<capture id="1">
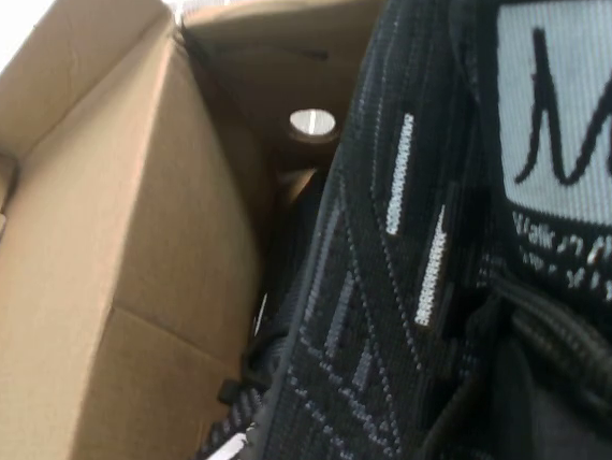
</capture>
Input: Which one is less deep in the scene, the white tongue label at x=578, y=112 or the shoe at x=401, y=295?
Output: the white tongue label
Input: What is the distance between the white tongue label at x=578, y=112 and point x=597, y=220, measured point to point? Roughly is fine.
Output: about 15 mm
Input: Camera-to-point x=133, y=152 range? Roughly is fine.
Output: about 284 mm
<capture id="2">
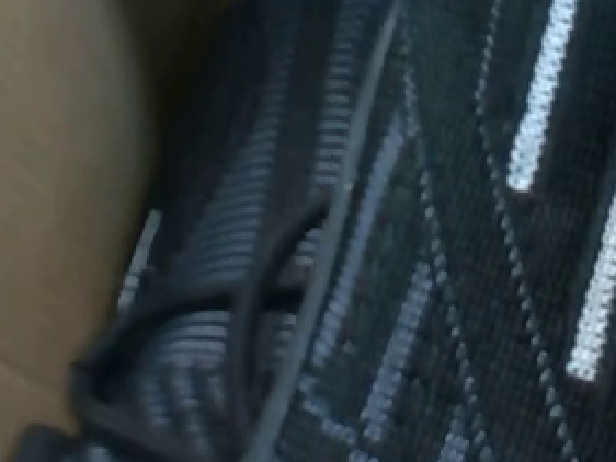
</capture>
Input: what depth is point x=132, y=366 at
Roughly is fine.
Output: about 216 mm
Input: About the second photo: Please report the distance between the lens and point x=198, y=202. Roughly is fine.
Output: about 245 mm
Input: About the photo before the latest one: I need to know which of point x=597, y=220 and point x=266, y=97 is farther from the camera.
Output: point x=266, y=97
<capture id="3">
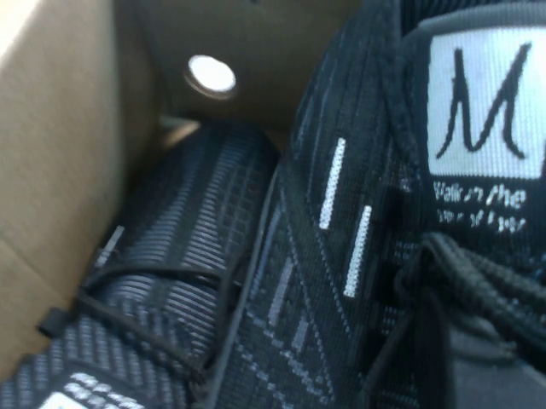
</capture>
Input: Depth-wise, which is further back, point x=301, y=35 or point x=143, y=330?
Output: point x=301, y=35
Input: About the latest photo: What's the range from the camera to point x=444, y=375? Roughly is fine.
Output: about 69 mm
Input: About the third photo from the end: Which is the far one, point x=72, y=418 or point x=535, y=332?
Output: point x=72, y=418
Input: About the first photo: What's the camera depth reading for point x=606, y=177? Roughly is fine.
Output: about 86 mm
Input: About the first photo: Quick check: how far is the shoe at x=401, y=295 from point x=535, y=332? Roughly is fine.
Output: about 32 mm
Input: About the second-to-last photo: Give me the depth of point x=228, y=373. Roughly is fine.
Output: about 202 mm
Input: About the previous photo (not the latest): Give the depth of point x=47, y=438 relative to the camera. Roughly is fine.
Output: about 220 mm
